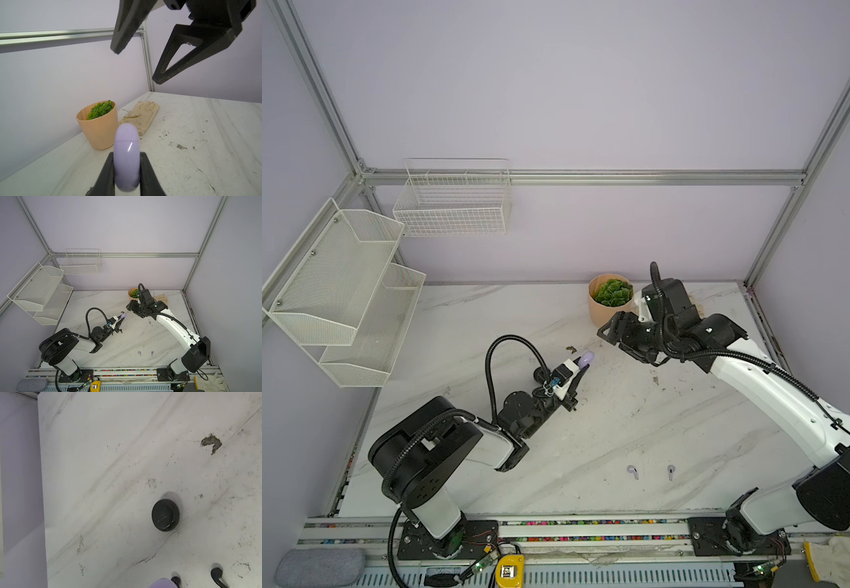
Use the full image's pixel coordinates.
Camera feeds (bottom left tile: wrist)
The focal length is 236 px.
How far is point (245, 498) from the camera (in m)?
0.31
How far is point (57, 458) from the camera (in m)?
0.62
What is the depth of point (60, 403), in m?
0.61
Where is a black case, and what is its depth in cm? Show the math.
Pixel: (165, 515)
Edge pixels: (151, 515), (180, 515)
Size in the image = 180 − 151 = 29 px
Physical size ≈ 4.7 cm
Depth = focal length × physical size ÷ size in the image = 236 × 4.7 ÷ 29 = 38.2 cm
